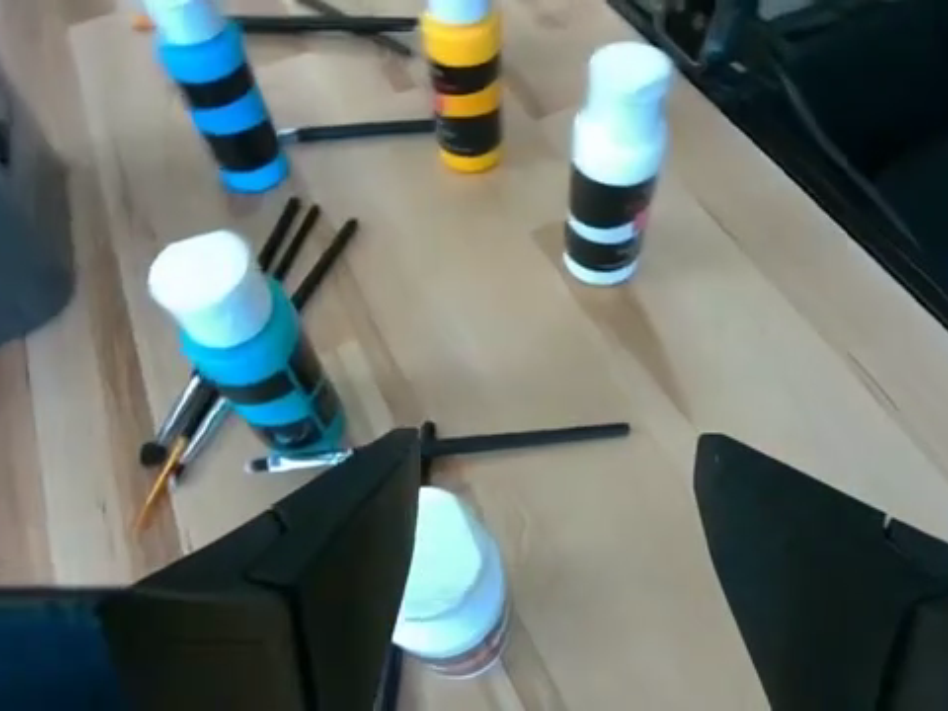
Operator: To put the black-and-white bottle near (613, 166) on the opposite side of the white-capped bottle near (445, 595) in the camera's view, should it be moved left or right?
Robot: left
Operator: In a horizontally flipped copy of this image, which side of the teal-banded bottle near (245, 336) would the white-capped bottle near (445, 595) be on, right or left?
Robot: left
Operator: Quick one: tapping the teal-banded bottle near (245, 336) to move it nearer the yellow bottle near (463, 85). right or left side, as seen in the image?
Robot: left
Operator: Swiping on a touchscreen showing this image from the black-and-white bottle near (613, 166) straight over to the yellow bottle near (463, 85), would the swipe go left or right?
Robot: left
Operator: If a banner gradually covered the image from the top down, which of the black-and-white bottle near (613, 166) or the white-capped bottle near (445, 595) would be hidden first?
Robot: the black-and-white bottle
